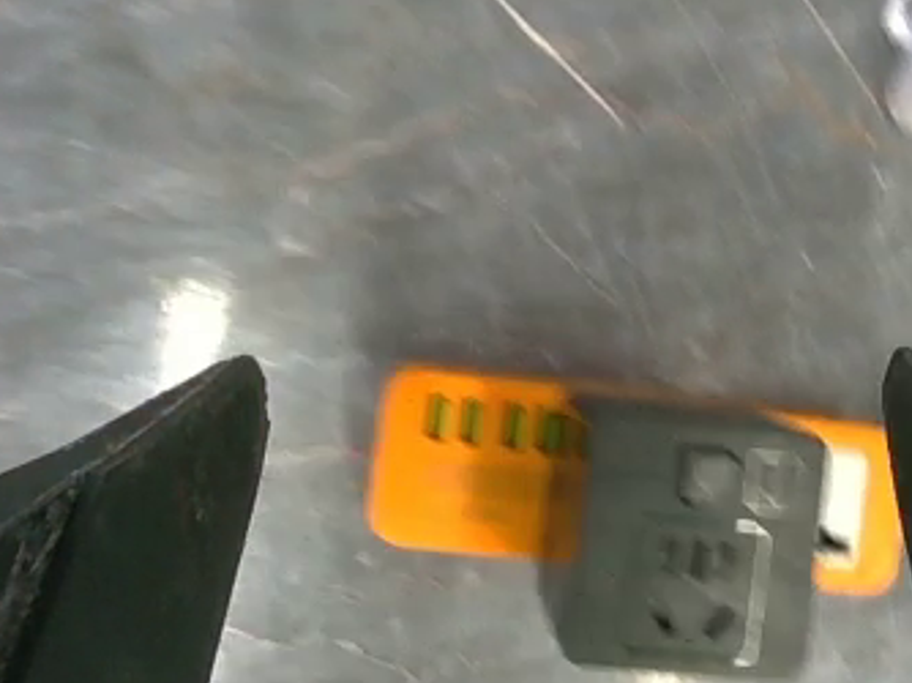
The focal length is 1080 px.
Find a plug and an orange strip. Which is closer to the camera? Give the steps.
Plug: pixel (686, 534), depth ~ 24.7 cm
Orange strip: pixel (465, 460), depth ~ 29.9 cm
Depths: 24.7 < 29.9
Closer: plug
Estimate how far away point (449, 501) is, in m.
0.30
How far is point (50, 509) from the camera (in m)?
0.09
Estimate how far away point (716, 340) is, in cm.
34.6
